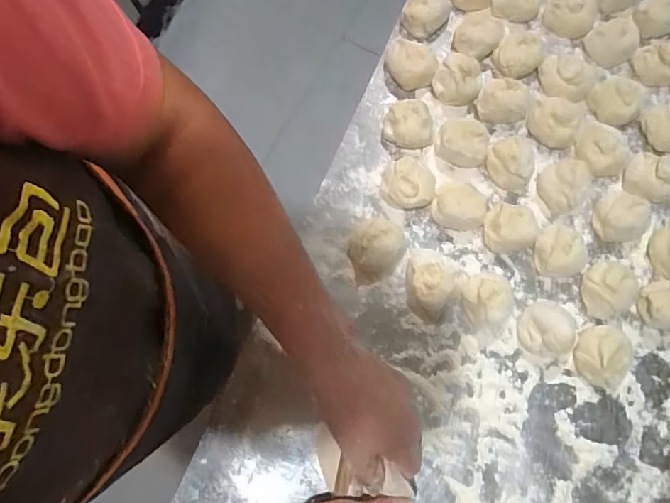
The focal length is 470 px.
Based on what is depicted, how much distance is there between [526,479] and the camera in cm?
43.8

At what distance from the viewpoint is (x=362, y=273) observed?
489 mm

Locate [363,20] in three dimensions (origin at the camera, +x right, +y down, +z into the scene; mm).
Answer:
(82, -653, 1344)

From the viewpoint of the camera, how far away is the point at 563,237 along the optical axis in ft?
1.49

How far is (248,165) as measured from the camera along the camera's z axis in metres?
0.33

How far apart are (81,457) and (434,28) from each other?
1.710 ft

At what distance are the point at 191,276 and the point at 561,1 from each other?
0.51 metres

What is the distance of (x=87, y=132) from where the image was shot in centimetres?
25.8

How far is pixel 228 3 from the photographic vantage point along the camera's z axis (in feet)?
4.62

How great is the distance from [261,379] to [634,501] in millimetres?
371

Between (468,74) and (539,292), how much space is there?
24.4 cm

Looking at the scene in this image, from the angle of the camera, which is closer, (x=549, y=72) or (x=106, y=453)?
(x=106, y=453)

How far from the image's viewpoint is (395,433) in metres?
0.36

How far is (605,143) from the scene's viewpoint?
478mm

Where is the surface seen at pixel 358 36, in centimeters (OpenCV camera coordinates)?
(6.7, -59.9, 132.4)

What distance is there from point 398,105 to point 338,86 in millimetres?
993

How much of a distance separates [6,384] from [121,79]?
0.15 metres

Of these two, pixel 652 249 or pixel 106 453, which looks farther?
pixel 652 249

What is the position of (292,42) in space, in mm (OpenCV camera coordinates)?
(-120, -611, 1404)

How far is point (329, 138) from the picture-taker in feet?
5.07

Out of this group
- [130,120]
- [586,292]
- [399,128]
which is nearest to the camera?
[130,120]

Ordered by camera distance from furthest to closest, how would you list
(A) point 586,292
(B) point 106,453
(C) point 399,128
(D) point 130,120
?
(C) point 399,128
(A) point 586,292
(B) point 106,453
(D) point 130,120

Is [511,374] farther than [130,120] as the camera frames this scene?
Yes
